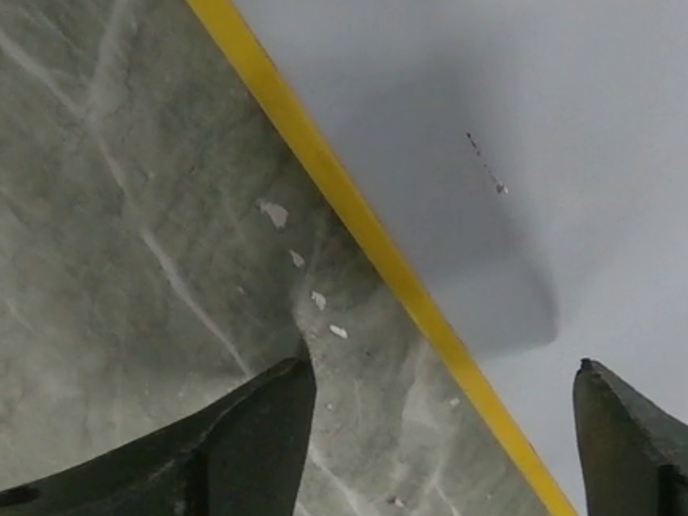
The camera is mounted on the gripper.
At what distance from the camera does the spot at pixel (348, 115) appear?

In this image, the depth of the spot at pixel (348, 115) is roughly 13.2 cm.

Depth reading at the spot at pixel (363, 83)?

Measured from the camera, the spot at pixel (363, 83) is 12.9 cm away.

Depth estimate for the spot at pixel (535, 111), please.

In this image, the depth of the spot at pixel (535, 111) is roughly 13.4 cm.

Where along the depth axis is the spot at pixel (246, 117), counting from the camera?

Seen from the camera, the spot at pixel (246, 117) lies at a depth of 13.2 cm.

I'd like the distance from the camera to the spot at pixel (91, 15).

Looking through the camera, the spot at pixel (91, 15) is about 12.2 cm away.

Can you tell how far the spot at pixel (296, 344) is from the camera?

Measured from the camera, the spot at pixel (296, 344) is 15.2 cm away.

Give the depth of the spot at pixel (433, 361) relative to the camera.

In camera coordinates, the spot at pixel (433, 361) has a depth of 15.9 cm.

